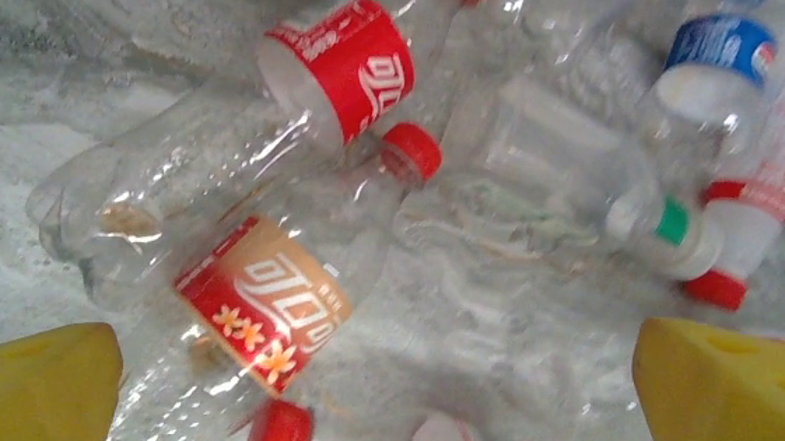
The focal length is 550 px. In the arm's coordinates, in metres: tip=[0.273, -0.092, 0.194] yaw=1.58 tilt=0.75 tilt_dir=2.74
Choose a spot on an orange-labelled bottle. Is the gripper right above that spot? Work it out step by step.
Orange-labelled bottle: pixel (262, 305)
Spot straight below the gripper: (262, 310)
Offset right in the image ≈ 0.000 m
Offset up in the image ≈ 0.002 m
Image right, in the arm's axes = (cos(yaw), sin(yaw)) = (cos(1.58), sin(1.58)) = (-0.009, 1.000)
Image up, in the arm's axes = (-sin(yaw), cos(yaw)) = (-1.000, -0.009)
Move = offset right × image right + offset up × image up = 0.000 × (-0.009, 1.000) + 0.002 × (-1.000, -0.009) = (-0.002, 0.000) m
Target = tip + move = (0.273, -0.092) + (-0.002, 0.000) = (0.271, -0.092) m
Distance to move = √((-0.002)² + 0.000²) = 0.002 m
Lined up (within 0.02 m)? 0.002 < 0.02, so yes
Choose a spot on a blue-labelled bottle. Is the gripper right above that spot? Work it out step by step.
Blue-labelled bottle: pixel (717, 60)
Spot straight below the gripper: (262, 310)
Offset right in the image ≈ 0.259 m
Offset up in the image ≈ 0.136 m
Image right, in the arm's axes = (cos(yaw), sin(yaw)) = (cos(1.58), sin(1.58)) = (-0.009, 1.000)
Image up, in the arm's axes = (-sin(yaw), cos(yaw)) = (-1.000, -0.009)
Move = offset right × image right + offset up × image up = 0.259 × (-0.009, 1.000) + 0.136 × (-1.000, -0.009) = (-0.138, 0.258) m
Target = tip + move = (0.273, -0.092) + (-0.138, 0.258) = (0.135, 0.166) m
Distance to move = √((-0.138)² + 0.258²) = 0.293 m
Lined up (within 0.02 m)? 0.293 ≥ 0.02, so no
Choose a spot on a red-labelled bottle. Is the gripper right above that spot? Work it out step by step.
Red-labelled bottle: pixel (332, 74)
Spot straight below the gripper: (262, 310)
Offset right in the image ≈ 0.024 m
Offset up in the image ≈ 0.094 m
Image right, in the arm's axes = (cos(yaw), sin(yaw)) = (cos(1.58), sin(1.58)) = (-0.009, 1.000)
Image up, in the arm's axes = (-sin(yaw), cos(yaw)) = (-1.000, -0.009)
Move = offset right × image right + offset up × image up = 0.024 × (-0.009, 1.000) + 0.094 × (-1.000, -0.009) = (-0.094, 0.023) m
Target = tip + move = (0.273, -0.092) + (-0.094, 0.023) = (0.179, -0.069) m
Distance to move = √((-0.094)² + 0.023²) = 0.097 m
Lined up (within 0.02 m)? 0.097 ≥ 0.02, so no
